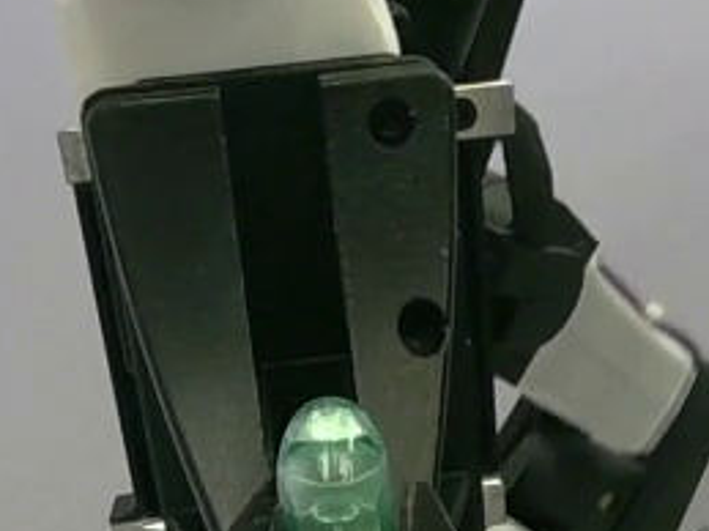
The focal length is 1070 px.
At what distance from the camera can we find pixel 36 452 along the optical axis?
0.770 m

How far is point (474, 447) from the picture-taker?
19.4cm

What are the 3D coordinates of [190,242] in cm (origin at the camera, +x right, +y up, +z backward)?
(-2.5, 0.3, -16.5)

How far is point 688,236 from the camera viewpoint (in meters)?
0.729

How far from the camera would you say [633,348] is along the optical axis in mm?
443

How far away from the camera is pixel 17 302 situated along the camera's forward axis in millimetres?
756

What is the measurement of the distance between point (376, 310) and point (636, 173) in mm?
595

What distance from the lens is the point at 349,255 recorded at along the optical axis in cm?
16.5

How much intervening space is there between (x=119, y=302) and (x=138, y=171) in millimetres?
21

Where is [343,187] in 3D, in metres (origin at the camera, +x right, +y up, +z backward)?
(-0.002, 0.012, -0.167)

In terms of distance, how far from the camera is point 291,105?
0.168m

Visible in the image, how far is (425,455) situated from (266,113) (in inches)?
2.28

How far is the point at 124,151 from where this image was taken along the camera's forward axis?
0.167m

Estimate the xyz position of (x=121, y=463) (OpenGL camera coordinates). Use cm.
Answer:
(-16.8, -14.5, -77.0)

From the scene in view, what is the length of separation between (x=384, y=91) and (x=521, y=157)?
0.141m

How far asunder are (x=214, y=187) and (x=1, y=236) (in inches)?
24.57

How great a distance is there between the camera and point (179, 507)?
172 millimetres

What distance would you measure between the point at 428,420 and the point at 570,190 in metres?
0.586
